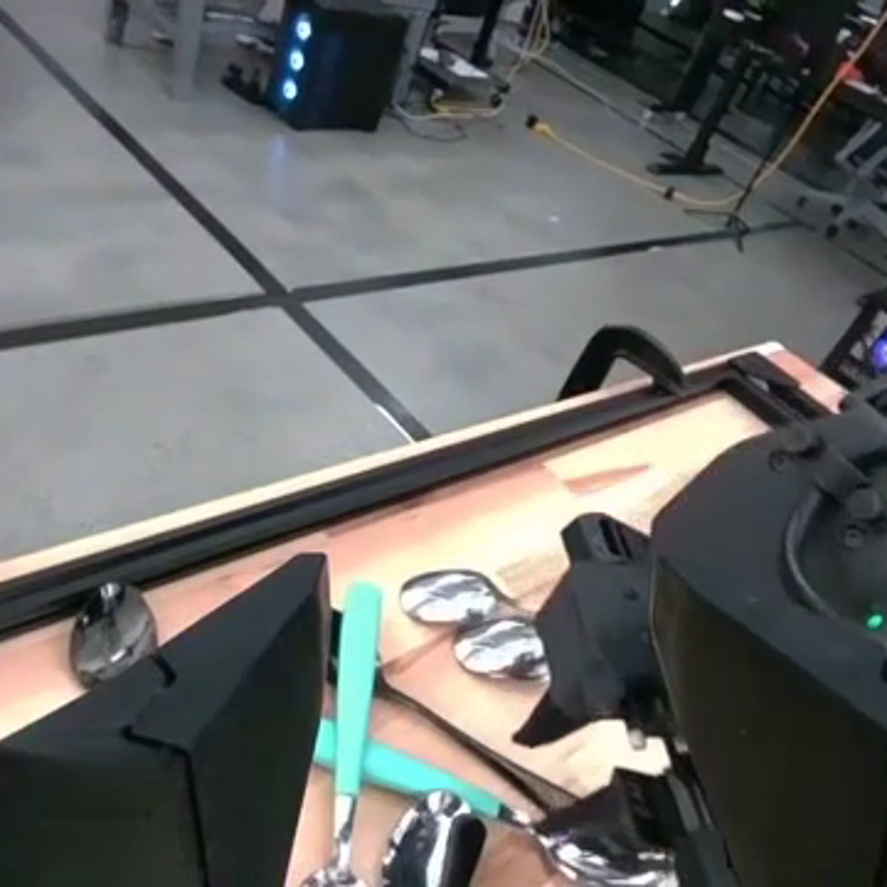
Compared to the turquoise handle located at (x=365, y=599), does the shiny all-silver spoon located at (x=112, y=629) lie to the left or the right in this wrist-camera image?
Left.

Does forward motion of 5 inches put the gripper's fingertips on the far side of the point level with the shiny all-silver spoon located at (x=112, y=629)?
No.

After a forward step of 5 inches, would the gripper's fingertips sit short of the turquoise handle located at (x=365, y=599)?
Yes.

